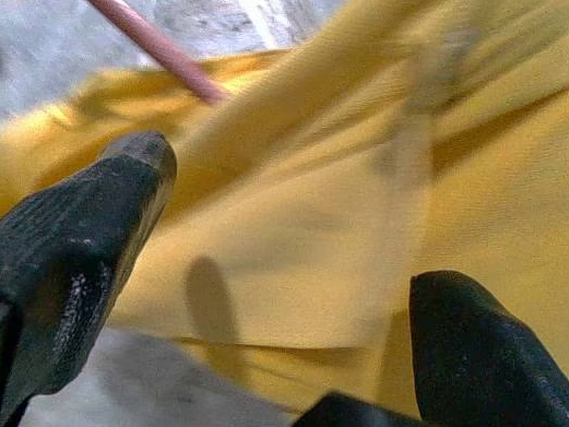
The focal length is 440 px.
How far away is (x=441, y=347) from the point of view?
0.088 metres

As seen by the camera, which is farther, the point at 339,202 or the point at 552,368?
the point at 339,202

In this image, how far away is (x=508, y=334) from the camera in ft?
0.251

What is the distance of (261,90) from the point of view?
4.52 inches

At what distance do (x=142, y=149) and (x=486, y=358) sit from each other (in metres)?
0.073

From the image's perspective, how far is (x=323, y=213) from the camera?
122 millimetres

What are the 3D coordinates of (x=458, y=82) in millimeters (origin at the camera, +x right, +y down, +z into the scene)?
(39, -30, 102)

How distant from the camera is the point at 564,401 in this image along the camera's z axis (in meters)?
0.068

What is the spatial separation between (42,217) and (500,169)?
99 mm

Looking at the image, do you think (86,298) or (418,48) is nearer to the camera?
(86,298)

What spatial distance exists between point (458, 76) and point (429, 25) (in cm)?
1.3

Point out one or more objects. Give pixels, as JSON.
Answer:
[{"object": "yellow cloth", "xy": [347, 216]}]

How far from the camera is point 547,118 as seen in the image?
10.2 centimetres

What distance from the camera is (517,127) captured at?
0.105m

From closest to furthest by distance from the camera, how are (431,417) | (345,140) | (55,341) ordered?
(55,341), (431,417), (345,140)

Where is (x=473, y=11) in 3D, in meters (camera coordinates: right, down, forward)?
(0.039, -0.042, 0.094)

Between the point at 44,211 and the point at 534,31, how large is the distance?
3.90 inches

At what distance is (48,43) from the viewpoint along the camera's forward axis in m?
0.805
